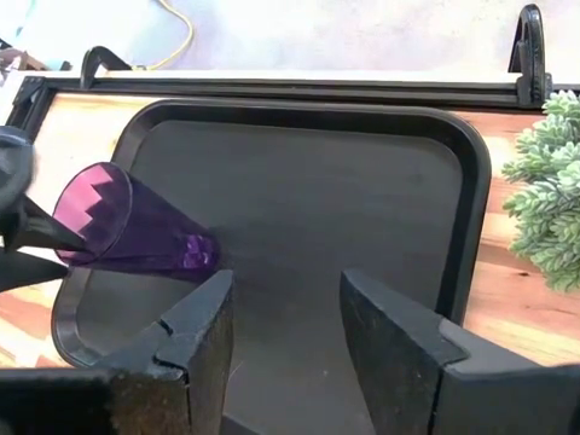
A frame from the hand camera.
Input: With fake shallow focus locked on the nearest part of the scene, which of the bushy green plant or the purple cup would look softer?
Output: the purple cup
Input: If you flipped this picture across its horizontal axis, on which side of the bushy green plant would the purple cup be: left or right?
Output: left
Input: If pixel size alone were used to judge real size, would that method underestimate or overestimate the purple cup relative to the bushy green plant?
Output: underestimate
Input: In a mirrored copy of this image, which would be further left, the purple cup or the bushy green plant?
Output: the bushy green plant
